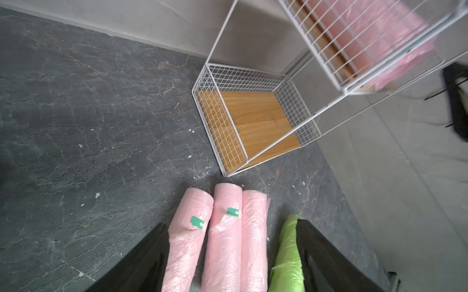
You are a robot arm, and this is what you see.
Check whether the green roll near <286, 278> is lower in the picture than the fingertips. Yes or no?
yes
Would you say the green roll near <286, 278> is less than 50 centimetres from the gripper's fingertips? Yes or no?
yes
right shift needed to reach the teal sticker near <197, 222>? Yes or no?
no
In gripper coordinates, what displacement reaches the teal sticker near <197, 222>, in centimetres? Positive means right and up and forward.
(-4.7, -9.9, 8.3)
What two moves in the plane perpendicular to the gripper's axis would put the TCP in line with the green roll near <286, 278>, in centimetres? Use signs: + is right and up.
(8.3, -20.8)
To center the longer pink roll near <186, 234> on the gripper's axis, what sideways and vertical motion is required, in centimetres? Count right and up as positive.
(-5.8, -9.9)
